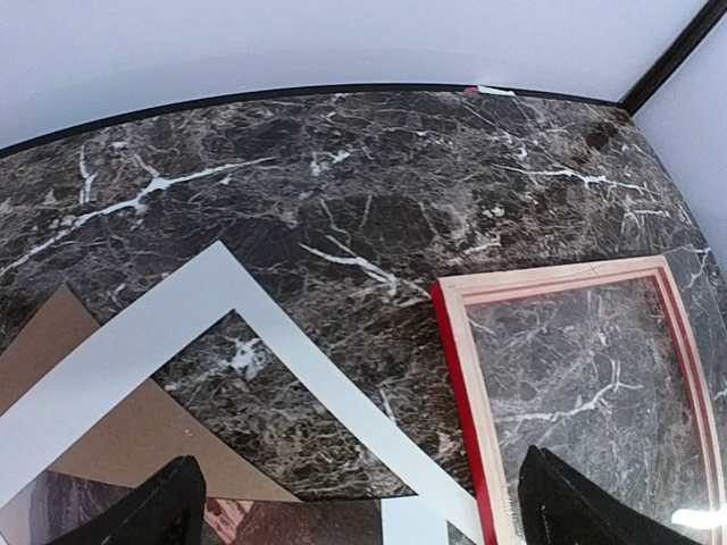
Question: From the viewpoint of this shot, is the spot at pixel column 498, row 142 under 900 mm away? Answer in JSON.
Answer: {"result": true}

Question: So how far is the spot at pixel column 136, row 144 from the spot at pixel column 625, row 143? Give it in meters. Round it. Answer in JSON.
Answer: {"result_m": 0.67}

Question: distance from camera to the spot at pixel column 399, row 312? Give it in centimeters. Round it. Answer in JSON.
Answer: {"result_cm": 29}

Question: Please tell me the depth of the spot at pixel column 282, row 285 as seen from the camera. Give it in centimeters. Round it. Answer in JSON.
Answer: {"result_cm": 28}

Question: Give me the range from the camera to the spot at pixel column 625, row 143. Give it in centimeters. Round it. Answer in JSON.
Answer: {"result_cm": 50}

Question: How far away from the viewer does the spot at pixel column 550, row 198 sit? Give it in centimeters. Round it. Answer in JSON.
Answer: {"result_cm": 39}

